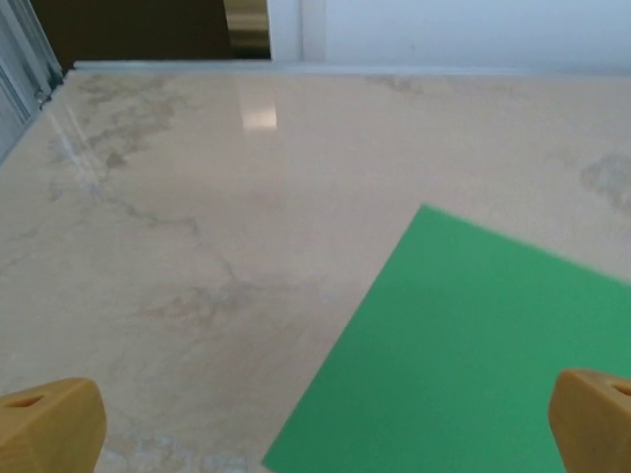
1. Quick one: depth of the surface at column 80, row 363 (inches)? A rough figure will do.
10 inches.
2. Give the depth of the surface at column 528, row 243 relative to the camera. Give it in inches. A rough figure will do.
12 inches.
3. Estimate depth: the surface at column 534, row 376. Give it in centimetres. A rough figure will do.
24 centimetres.
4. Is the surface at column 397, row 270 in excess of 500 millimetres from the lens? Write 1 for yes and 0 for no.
0
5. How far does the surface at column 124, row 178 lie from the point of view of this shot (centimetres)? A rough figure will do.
34 centimetres.
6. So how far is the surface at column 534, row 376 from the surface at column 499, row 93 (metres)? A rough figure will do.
0.27 metres.
